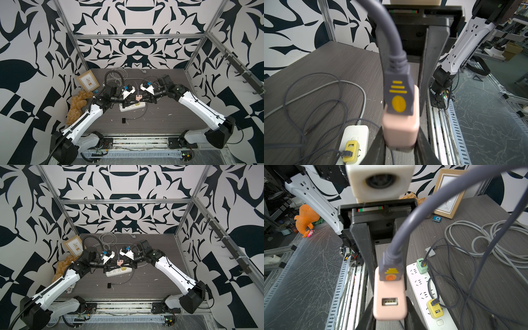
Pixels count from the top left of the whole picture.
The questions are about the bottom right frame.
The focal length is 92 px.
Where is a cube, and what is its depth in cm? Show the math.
Pixel: (389, 301)
Endpoints: (373, 293), (405, 296)
Apparent span = √((405 - 373)² + (296 - 293)²) = 32 px
True span ≈ 2.5 cm
Distance from the camera = focal length × true span / apparent span = 92 × 2.5 / 32 = 7.2 cm
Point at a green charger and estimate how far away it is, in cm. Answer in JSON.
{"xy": [420, 268], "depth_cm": 32.5}
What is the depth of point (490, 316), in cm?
27.5
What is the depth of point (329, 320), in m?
0.354
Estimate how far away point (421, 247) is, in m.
0.447
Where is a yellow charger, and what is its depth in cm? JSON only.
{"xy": [435, 309], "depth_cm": 25.1}
